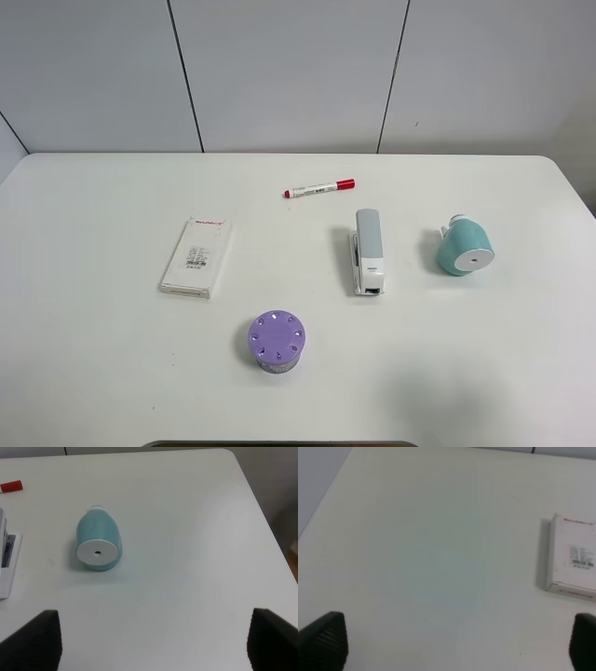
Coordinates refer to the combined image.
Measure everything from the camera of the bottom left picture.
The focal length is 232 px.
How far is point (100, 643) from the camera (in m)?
0.342
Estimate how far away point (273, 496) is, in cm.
102.7
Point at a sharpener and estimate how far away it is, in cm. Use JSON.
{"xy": [97, 540], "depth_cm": 37.2}
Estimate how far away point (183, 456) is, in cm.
69.3
